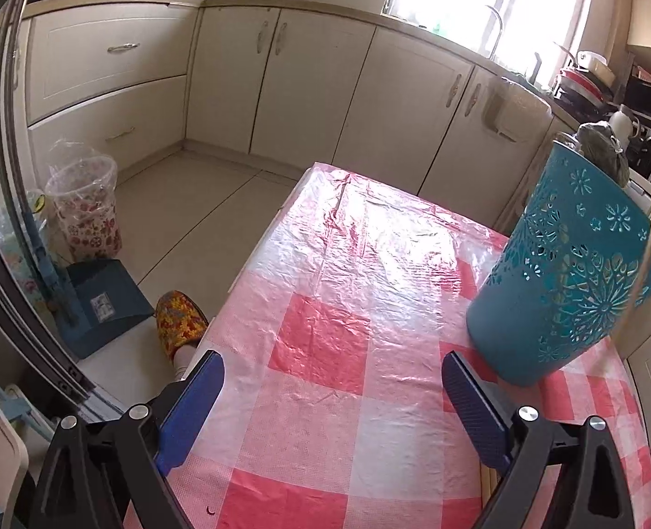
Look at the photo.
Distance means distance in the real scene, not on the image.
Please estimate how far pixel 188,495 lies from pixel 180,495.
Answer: 0.4 centimetres
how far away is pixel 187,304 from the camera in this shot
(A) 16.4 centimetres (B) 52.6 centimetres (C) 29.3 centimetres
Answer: (B) 52.6 centimetres
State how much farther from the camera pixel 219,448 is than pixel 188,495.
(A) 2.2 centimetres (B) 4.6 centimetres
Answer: (A) 2.2 centimetres
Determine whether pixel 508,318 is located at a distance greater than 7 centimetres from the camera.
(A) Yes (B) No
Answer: (A) Yes
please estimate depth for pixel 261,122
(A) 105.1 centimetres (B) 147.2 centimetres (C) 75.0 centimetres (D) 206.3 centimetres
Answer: (A) 105.1 centimetres
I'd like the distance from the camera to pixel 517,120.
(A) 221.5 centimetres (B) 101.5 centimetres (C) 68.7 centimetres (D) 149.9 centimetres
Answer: (C) 68.7 centimetres
